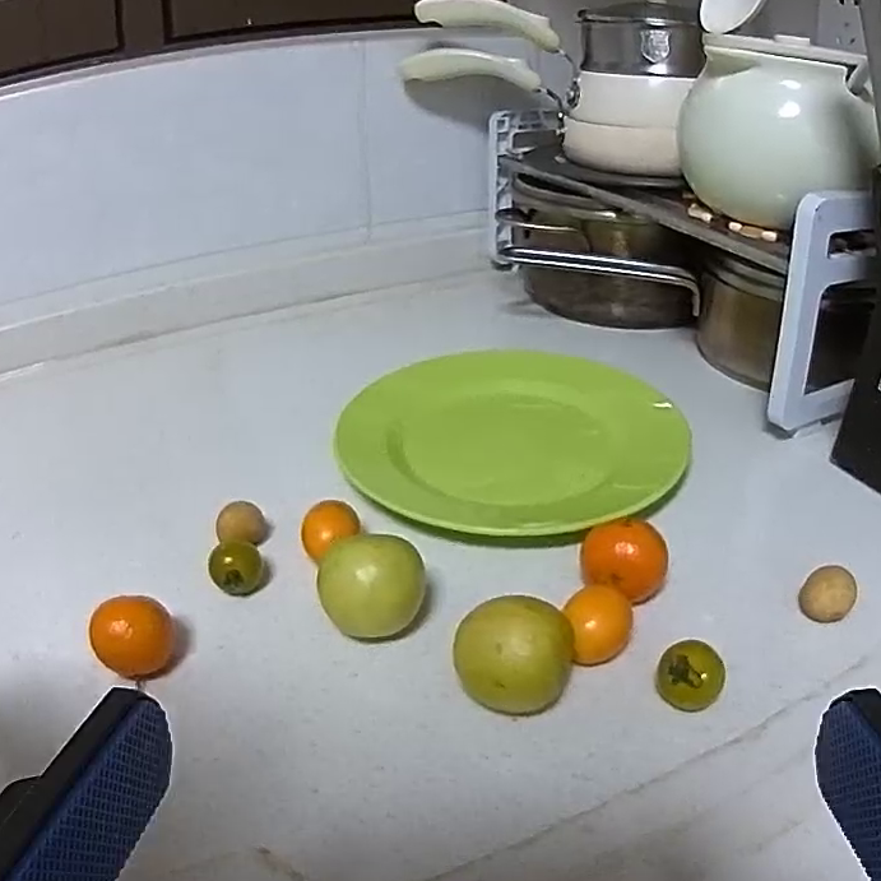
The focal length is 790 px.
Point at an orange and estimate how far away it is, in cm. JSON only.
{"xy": [621, 557], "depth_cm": 36.0}
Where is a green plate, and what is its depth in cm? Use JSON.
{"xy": [508, 441], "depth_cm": 50.1}
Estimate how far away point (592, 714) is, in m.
0.32
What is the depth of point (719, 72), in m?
0.46
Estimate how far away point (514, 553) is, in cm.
41.1
